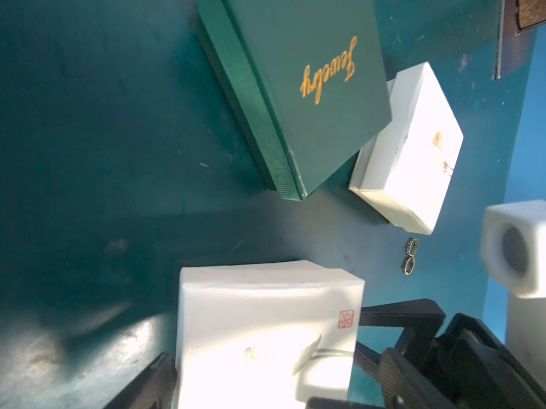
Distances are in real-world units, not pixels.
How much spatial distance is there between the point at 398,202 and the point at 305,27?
0.115 m

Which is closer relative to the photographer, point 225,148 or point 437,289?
point 225,148

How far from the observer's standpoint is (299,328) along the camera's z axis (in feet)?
0.334

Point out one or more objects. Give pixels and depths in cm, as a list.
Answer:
- white box (406,148): 15.2 cm

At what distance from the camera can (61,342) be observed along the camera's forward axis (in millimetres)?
92

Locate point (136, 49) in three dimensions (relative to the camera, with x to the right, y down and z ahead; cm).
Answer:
(-5.4, -5.7, 9.7)

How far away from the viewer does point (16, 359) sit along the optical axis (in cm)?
8.6

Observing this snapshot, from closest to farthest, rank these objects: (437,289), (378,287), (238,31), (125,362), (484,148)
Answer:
(238,31) → (125,362) → (378,287) → (437,289) → (484,148)

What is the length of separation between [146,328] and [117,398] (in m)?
0.046

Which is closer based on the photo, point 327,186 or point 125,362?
point 125,362

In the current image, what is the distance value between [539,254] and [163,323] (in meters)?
0.155

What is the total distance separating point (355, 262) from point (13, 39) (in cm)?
21.4

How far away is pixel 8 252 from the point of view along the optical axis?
0.270ft

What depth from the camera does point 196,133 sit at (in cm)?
11.3

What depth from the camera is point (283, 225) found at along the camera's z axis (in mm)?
148

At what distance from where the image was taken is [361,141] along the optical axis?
0.128 m

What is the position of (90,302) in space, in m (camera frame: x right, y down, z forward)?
(-0.076, 0.038, 0.096)

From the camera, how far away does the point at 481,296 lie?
0.443 metres
